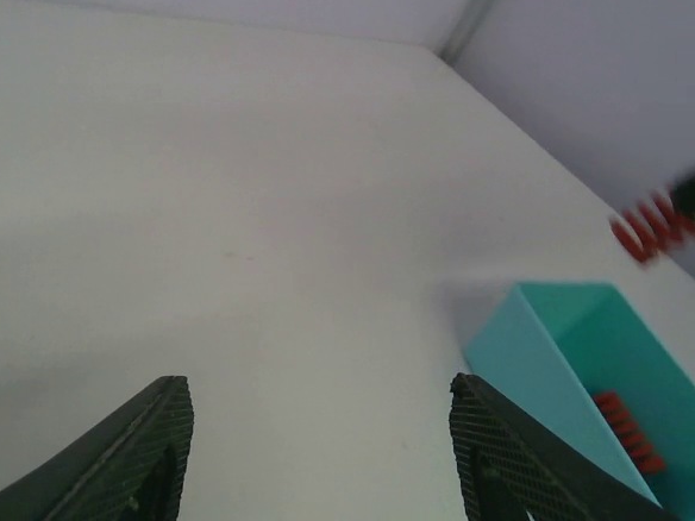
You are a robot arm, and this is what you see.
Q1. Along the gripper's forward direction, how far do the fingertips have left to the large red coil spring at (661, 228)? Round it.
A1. 5 inches

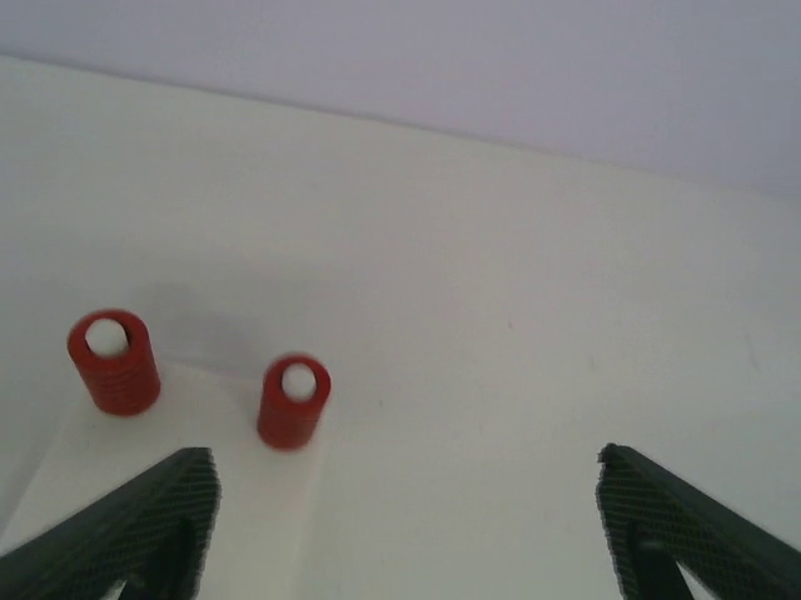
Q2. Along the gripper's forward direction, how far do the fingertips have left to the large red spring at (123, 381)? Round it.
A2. 4 inches

